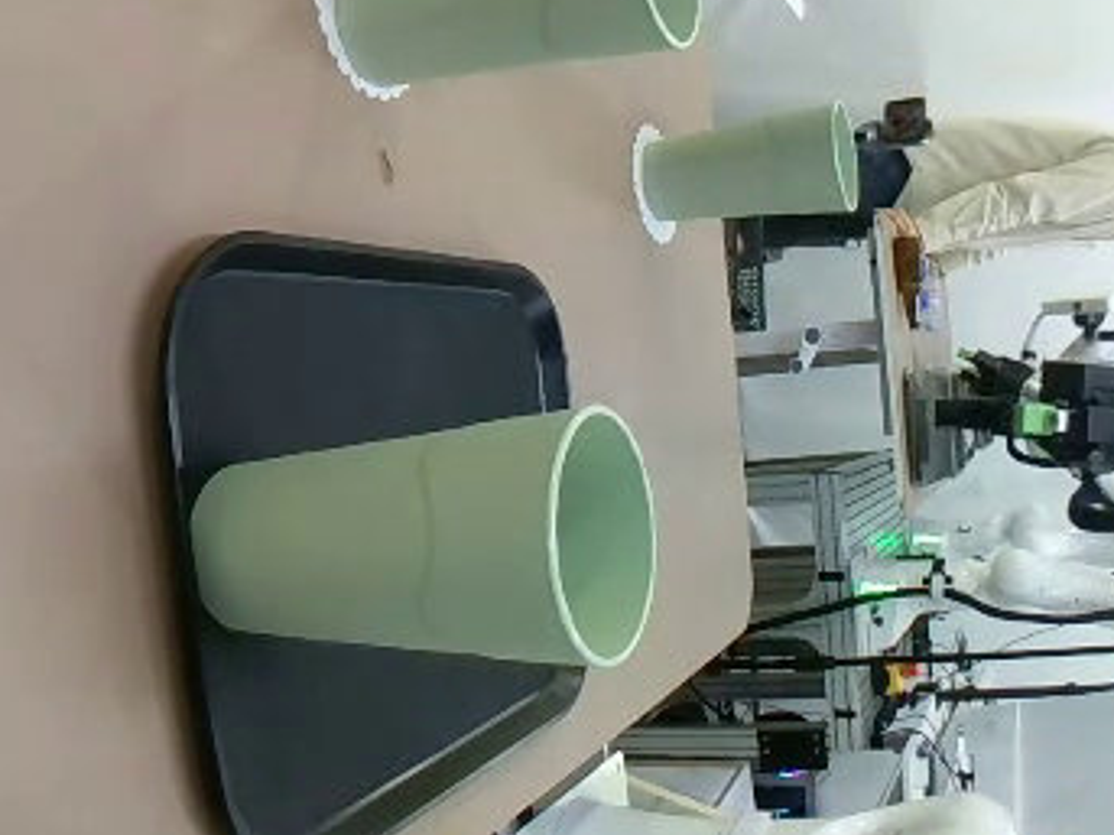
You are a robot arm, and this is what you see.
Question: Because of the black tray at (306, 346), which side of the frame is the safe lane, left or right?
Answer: right

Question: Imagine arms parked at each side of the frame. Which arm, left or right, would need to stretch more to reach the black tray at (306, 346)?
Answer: right

